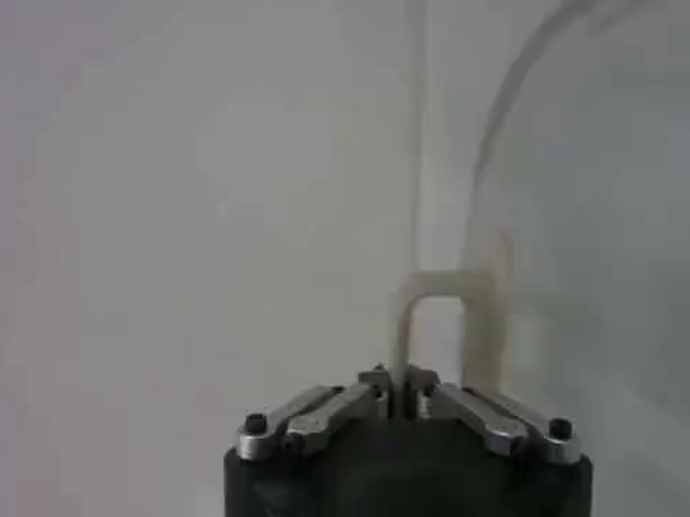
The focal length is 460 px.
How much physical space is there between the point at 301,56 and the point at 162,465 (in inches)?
18.75

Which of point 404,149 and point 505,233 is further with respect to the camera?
point 404,149

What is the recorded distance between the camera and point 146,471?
0.532 m

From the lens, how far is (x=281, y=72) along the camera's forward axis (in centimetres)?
49.1

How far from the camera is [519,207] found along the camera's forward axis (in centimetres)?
30.5

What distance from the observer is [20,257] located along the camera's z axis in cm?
48.9

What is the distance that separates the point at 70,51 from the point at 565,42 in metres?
0.454

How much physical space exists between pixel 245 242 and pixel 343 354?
0.558 ft

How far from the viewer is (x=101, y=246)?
1.626 feet

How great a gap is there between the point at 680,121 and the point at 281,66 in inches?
15.78

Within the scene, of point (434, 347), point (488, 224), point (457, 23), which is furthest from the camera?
point (434, 347)

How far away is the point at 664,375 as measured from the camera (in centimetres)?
18.9

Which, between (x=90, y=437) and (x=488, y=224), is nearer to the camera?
(x=488, y=224)

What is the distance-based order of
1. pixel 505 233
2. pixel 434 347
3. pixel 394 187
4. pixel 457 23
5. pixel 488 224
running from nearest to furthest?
1. pixel 505 233
2. pixel 488 224
3. pixel 457 23
4. pixel 434 347
5. pixel 394 187

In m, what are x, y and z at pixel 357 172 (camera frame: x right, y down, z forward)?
(0.015, -0.095, 0.513)

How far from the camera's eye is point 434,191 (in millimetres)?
472

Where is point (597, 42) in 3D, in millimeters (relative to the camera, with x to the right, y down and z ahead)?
(125, -107, 220)

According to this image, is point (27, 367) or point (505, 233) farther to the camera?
point (27, 367)

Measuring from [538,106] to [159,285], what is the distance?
1.346ft

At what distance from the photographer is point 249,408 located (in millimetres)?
536

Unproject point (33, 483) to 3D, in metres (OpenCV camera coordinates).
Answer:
(-0.337, 0.244, 0.520)

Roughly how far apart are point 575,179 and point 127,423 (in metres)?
0.511

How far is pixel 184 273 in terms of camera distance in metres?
0.508
